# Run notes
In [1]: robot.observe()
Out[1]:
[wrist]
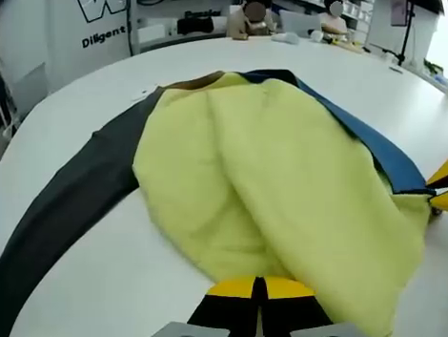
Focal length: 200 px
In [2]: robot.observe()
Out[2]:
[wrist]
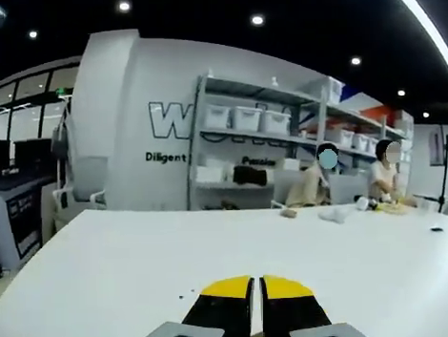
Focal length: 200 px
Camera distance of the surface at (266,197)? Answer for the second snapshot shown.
259.7 centimeters
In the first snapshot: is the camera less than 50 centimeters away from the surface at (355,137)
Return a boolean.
true
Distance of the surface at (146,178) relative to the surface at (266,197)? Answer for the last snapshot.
156.5 centimeters
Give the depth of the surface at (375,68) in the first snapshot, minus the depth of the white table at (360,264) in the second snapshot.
20.7 centimeters
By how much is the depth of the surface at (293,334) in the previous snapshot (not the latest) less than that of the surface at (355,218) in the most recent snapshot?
84.4 centimeters
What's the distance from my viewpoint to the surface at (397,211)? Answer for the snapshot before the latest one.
11.6 centimeters
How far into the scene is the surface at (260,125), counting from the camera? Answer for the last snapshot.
215.2 centimeters
